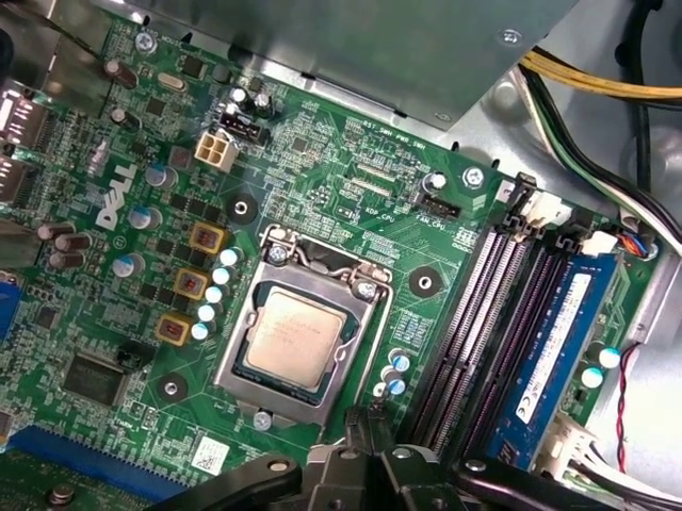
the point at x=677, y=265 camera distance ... 0.17 metres.
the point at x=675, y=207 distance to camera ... 0.17 metres.
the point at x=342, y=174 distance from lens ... 0.16 metres.
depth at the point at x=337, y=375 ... 0.16 metres.
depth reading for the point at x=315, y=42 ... 0.13 metres.
